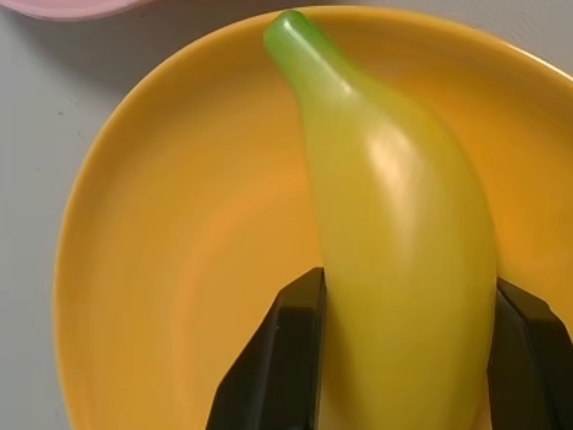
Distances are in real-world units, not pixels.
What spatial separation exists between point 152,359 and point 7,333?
0.316 ft

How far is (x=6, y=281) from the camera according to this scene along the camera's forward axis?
0.250 metres

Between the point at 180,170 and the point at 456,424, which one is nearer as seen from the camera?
the point at 456,424

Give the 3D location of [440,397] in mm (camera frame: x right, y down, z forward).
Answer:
(29, 35, 105)

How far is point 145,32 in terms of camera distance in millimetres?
188

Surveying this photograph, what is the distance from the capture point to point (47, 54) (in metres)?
0.216

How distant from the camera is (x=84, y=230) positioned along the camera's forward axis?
19.0 cm

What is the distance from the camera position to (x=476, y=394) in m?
0.110

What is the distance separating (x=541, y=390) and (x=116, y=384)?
0.156 meters

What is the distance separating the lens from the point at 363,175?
0.108m

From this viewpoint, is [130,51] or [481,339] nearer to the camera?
[481,339]

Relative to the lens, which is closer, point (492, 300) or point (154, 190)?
point (492, 300)

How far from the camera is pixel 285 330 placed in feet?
0.320

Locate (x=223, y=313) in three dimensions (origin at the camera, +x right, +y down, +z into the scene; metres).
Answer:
(-0.019, 0.031, 0.179)

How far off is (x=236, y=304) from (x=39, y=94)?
0.111m

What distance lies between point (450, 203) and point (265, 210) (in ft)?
0.230

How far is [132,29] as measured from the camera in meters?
0.190
